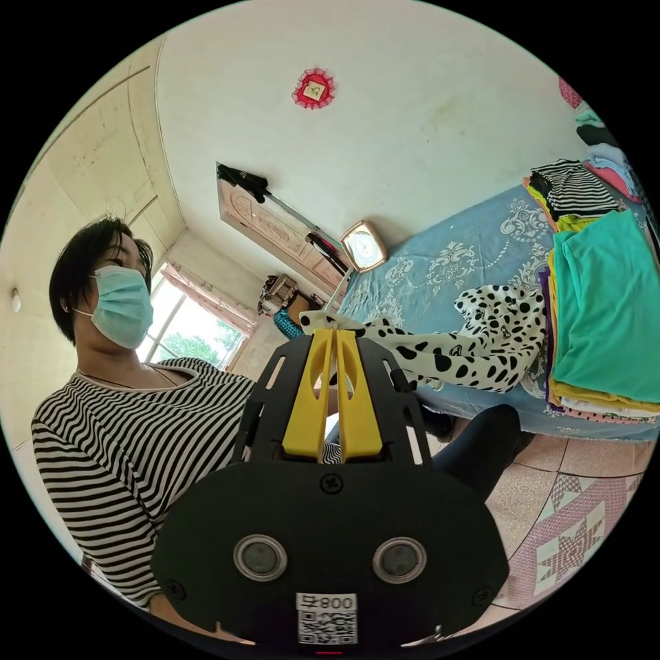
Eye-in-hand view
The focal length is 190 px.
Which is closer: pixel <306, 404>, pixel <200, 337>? pixel <306, 404>
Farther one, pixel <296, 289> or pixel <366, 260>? pixel <296, 289>
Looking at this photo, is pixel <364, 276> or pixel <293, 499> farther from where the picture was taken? pixel <364, 276>
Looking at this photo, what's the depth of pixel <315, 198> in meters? 1.18 m
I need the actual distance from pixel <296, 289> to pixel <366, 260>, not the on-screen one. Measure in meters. 1.39 m
